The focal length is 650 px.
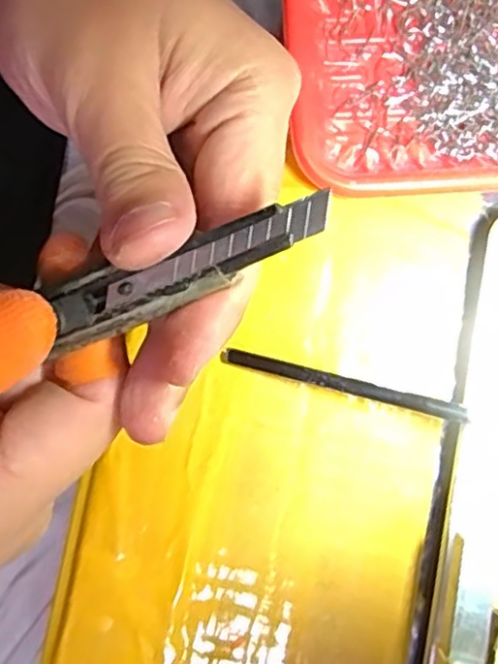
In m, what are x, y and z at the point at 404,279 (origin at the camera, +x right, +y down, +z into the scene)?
(0.062, -0.022, 0.253)

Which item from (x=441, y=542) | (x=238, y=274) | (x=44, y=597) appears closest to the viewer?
(x=238, y=274)

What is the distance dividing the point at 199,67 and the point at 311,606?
19.2 cm

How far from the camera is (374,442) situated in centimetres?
25.1

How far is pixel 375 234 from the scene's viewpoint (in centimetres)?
25.3

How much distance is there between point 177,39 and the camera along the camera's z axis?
0.16 m

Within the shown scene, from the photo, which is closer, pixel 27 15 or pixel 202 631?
pixel 27 15

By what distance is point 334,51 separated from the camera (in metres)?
0.25

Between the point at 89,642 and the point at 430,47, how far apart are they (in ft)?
0.85

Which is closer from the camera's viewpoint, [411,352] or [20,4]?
[20,4]

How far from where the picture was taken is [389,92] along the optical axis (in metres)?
0.25

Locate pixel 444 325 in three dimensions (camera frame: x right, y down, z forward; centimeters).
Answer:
(7.6, -0.5, 25.3)

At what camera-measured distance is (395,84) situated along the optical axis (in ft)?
0.82

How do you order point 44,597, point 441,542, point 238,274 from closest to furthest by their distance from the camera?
point 238,274, point 441,542, point 44,597

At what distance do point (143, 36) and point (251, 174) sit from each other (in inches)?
1.77

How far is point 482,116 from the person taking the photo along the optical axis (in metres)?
0.24

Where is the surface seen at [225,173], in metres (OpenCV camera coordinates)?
(-0.006, -0.040, 0.158)

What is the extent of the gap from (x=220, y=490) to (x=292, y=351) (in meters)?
0.06

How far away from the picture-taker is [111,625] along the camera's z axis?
0.26 meters

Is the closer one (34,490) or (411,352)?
(34,490)

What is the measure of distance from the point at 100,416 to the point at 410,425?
0.12 m

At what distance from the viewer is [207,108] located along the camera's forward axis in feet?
0.54
